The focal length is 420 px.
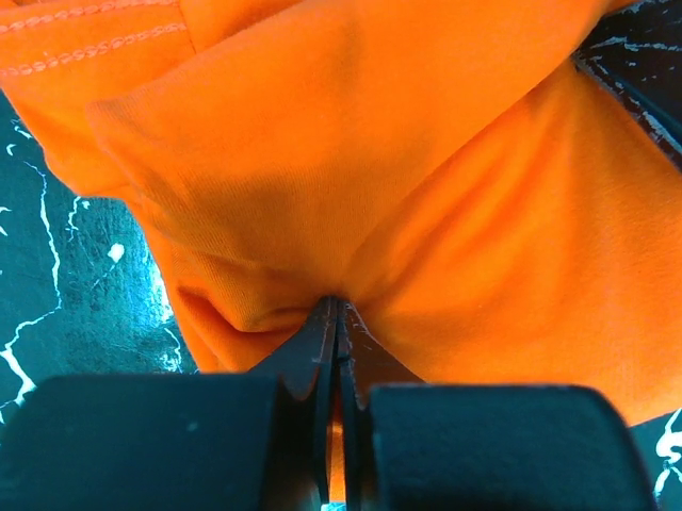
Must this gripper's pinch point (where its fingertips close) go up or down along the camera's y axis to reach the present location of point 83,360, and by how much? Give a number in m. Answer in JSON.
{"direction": "down", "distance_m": 0.018}

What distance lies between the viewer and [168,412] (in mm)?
32

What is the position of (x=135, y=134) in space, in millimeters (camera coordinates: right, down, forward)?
(-53, -32, 106)

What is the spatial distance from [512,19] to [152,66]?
0.334 feet

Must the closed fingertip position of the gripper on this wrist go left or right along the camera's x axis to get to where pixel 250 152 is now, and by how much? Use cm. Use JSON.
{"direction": "left", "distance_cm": 2.3}

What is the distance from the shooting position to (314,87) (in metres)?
0.113

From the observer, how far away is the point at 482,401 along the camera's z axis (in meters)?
0.033

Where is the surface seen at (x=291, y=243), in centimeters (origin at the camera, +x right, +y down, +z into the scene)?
(-1.6, -0.5, 12.7)

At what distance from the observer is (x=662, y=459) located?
205 millimetres

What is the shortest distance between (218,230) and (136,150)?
1.15 inches

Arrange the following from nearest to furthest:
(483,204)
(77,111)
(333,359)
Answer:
(333,359) < (77,111) < (483,204)

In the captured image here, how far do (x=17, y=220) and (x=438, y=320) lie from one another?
14.7cm

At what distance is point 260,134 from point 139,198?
4.3 cm

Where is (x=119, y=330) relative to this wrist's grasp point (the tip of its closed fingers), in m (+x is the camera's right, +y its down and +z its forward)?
(-0.080, 0.007, 0.003)

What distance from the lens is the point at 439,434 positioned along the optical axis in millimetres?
31

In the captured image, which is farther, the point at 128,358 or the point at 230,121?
the point at 128,358

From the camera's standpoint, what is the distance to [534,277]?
14.9cm

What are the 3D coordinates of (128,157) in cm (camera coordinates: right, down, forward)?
(-5.6, -2.7, 10.8)

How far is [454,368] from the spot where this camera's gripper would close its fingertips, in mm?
47

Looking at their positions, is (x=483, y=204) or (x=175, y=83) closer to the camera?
(x=175, y=83)

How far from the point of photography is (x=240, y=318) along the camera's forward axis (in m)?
0.129

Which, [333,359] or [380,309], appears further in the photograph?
[380,309]

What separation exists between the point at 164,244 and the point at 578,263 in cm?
14.3

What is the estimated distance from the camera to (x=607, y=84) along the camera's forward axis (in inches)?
4.94

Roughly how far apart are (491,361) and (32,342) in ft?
0.548

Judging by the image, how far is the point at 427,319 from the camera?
147mm

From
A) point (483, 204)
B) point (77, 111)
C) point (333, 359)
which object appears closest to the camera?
point (333, 359)
